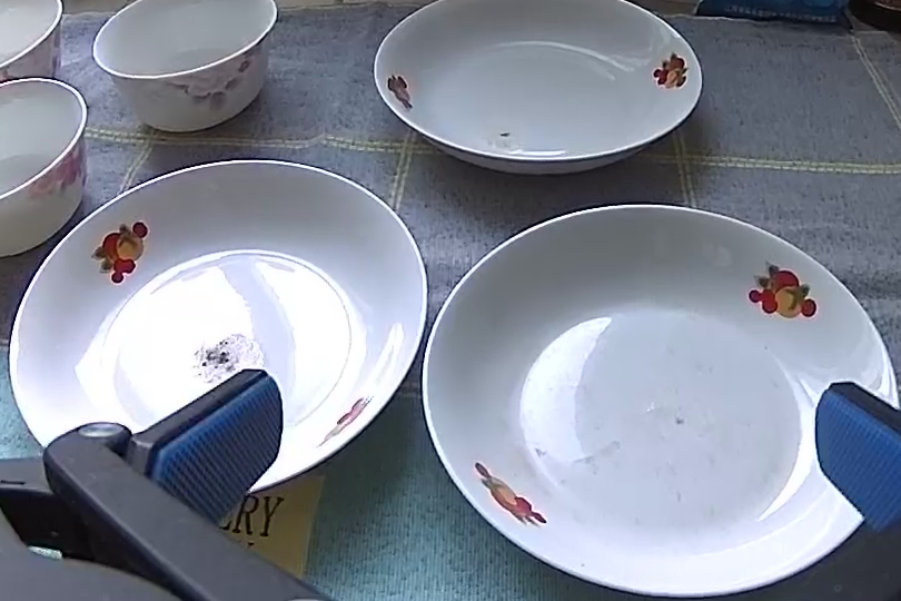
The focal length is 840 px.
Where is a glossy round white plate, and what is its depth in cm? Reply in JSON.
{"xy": [521, 78], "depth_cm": 51.4}
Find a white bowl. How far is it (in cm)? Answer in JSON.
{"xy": [175, 48], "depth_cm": 50.0}
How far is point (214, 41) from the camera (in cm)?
50.6
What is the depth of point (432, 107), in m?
0.487
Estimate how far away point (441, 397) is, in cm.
31.9
